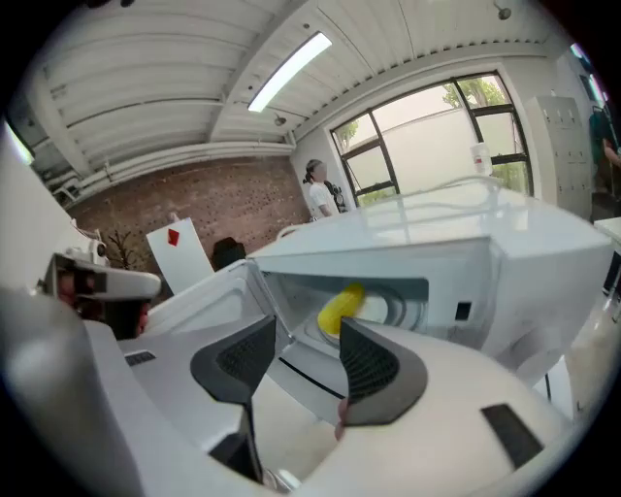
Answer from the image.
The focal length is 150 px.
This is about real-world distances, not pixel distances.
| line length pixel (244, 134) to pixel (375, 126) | 2.6 m |
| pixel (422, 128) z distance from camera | 1.7 m |
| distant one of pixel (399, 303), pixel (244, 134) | pixel (244, 134) |
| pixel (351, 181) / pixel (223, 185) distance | 2.6 m |
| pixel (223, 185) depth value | 2.3 m |
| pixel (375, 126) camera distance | 2.2 m |
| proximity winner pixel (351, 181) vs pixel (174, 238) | pixel (174, 238) |
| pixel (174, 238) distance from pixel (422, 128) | 4.0 m |
